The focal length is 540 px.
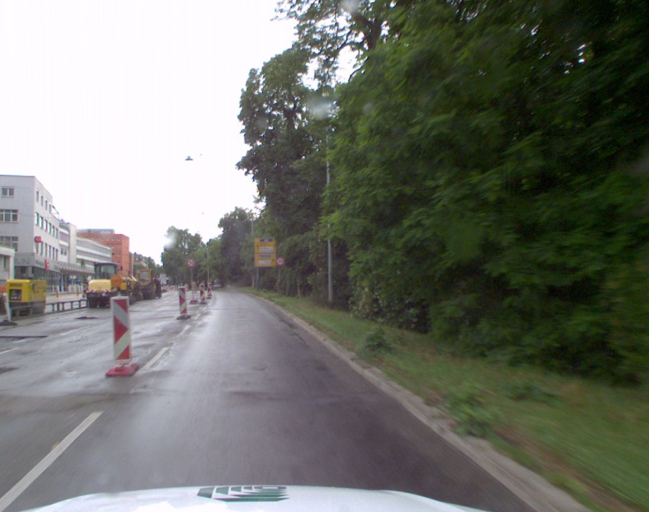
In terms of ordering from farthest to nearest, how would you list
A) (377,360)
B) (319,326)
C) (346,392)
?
(319,326) > (377,360) > (346,392)

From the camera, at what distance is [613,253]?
33.8ft

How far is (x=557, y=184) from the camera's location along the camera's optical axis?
43.9 ft

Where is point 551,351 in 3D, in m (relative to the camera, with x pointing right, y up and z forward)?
(4.23, -1.85, 11.38)

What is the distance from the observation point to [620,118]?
32.1 feet

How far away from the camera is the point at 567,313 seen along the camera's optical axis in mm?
10824

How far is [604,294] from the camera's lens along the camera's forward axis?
31.6ft

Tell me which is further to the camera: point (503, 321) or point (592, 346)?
point (503, 321)

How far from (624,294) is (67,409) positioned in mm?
8103

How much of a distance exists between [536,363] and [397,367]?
352 centimetres

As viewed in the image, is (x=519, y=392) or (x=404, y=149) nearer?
(x=519, y=392)

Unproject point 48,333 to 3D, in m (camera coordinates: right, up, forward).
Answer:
(-8.00, -2.20, 14.46)

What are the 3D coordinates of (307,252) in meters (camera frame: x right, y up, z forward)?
(-1.41, 0.16, 35.50)

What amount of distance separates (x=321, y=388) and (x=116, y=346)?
3651mm

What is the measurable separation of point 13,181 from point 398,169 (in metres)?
74.7

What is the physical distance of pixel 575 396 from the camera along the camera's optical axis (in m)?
7.02

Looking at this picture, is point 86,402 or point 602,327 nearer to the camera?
point 86,402

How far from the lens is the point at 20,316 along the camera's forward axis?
20.4 metres

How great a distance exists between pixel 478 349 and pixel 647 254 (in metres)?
3.28

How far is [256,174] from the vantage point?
4671 centimetres

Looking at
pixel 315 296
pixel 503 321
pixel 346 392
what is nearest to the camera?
pixel 346 392

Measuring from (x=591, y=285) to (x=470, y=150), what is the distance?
10.9 ft

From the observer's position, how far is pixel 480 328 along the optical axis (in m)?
11.0
